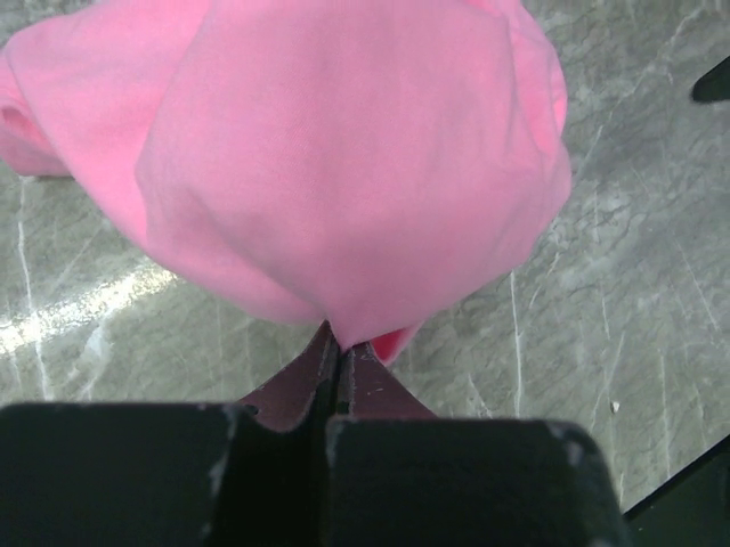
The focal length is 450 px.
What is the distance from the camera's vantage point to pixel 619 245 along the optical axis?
1.087ft

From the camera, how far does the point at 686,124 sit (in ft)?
1.165

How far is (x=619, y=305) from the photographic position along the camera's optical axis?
32.9cm

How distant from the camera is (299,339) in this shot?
0.871 feet

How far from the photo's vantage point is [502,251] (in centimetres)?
17.1

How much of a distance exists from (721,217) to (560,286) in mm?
168

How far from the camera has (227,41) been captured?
0.129m

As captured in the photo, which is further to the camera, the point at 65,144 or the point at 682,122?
the point at 682,122

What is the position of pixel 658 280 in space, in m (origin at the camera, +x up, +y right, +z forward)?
(-0.003, 0.227, 0.340)

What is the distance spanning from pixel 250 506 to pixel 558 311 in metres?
0.309

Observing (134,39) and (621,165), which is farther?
(621,165)

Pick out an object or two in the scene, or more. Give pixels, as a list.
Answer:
- light pink t-shirt (343,171)

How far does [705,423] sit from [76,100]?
45.3 cm

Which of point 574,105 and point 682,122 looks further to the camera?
point 682,122

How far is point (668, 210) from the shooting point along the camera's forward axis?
13.62 inches

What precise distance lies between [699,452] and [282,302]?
1.226ft

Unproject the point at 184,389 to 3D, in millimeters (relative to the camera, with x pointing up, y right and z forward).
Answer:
(-63, -100, 247)

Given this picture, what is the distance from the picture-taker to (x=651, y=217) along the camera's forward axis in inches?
13.43
